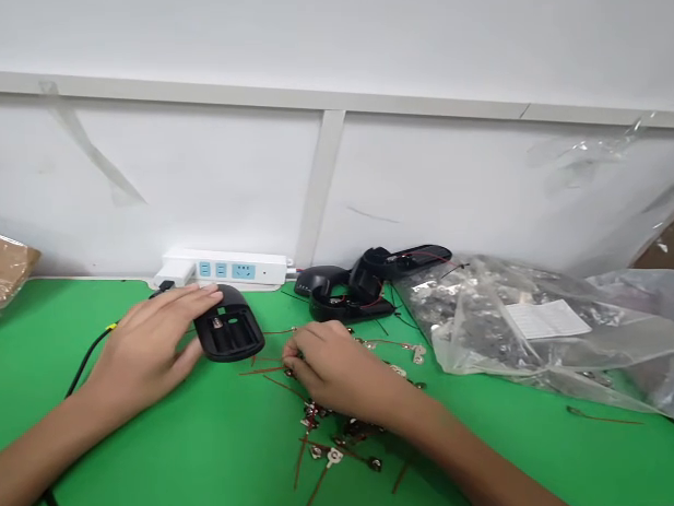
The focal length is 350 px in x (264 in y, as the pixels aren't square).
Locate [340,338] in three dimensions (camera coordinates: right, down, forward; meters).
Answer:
(0.002, 0.117, 0.359)

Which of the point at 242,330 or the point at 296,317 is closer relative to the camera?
the point at 242,330

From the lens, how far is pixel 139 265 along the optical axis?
0.505 meters

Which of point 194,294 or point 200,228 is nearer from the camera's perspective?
point 194,294

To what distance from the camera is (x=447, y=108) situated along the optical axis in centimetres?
41.8

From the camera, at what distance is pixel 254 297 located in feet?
1.589

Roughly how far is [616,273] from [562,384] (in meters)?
0.314

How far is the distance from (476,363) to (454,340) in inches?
1.54

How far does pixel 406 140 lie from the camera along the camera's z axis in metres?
0.446

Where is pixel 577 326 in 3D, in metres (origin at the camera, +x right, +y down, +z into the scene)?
(0.291, 0.122, 0.479)

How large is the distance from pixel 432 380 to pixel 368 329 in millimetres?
103

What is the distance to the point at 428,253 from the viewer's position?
1.763 ft

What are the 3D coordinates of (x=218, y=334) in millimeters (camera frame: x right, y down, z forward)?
(-111, 102, 311)

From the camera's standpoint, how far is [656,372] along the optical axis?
1.567ft

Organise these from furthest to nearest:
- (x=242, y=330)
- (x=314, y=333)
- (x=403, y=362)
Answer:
(x=403, y=362) → (x=314, y=333) → (x=242, y=330)

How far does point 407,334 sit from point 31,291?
0.517 meters

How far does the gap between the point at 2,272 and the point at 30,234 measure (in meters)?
0.112

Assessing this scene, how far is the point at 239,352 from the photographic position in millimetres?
283

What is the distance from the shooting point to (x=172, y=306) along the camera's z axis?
0.966ft

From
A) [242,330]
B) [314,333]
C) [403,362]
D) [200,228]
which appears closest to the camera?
[242,330]

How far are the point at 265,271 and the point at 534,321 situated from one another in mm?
358

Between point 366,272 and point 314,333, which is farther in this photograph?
point 366,272

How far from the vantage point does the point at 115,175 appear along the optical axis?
38.7cm
